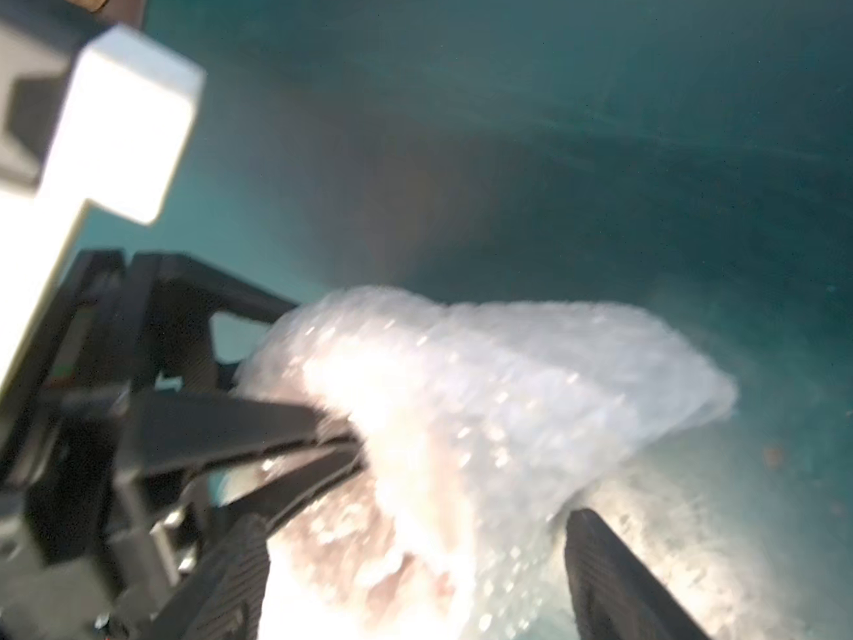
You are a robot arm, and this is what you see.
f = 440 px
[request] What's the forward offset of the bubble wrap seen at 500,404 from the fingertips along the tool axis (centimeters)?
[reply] 2.4
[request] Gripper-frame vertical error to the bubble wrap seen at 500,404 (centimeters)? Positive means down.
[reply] -2.1
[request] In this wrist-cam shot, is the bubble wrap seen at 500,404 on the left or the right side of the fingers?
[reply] right
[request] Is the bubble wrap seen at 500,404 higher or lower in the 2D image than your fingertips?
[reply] higher
